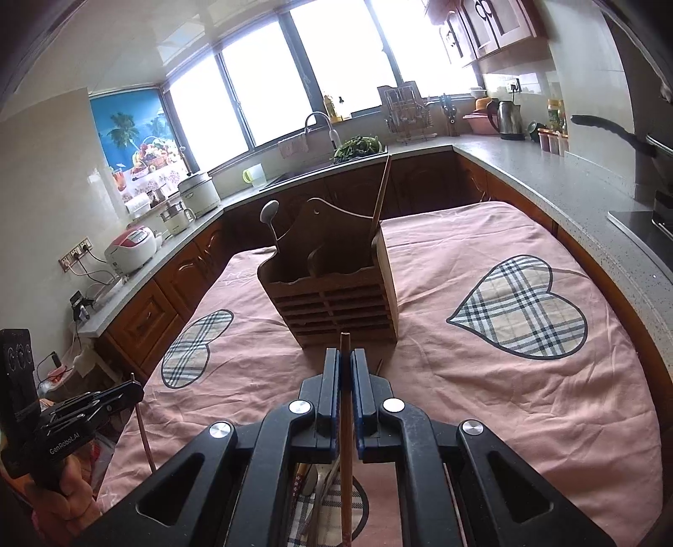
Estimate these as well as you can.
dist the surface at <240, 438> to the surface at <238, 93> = 248 cm
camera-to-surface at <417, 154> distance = 115 cm
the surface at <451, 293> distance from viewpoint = 36 cm
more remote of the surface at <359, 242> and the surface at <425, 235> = the surface at <425, 235>
